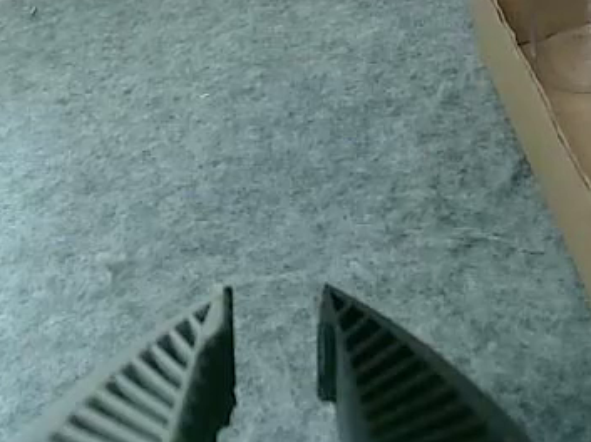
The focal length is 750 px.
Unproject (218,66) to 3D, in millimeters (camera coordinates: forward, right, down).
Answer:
(432, -45, -89)

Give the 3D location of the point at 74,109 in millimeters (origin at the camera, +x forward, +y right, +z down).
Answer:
(451, -132, -66)

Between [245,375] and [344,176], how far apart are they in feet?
0.337

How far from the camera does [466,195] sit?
0.308m

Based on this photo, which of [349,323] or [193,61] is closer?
[349,323]

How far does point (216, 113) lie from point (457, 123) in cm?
13.2

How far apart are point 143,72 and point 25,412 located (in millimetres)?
224

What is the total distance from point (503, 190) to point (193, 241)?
5.36 inches

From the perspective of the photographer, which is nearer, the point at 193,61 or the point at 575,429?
the point at 575,429

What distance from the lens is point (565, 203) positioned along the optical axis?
25.4 centimetres

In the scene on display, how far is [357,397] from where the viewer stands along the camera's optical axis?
0.104m

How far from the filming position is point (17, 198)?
40.6 cm

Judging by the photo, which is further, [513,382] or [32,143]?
[32,143]

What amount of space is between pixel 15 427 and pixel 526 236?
0.684 feet

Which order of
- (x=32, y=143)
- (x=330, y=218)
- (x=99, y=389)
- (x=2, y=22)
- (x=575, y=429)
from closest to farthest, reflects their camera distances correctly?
(x=99, y=389) → (x=575, y=429) → (x=330, y=218) → (x=32, y=143) → (x=2, y=22)

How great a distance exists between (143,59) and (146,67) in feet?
0.036

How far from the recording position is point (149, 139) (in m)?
0.404

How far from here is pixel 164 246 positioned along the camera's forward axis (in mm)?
343

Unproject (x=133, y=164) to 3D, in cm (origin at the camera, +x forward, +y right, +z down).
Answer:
(39.4, -8.4, -2.9)

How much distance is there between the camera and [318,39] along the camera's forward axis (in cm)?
42.0

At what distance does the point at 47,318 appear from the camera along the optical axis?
0.335 metres

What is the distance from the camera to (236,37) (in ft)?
1.465

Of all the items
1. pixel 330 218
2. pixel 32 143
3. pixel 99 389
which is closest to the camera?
pixel 99 389
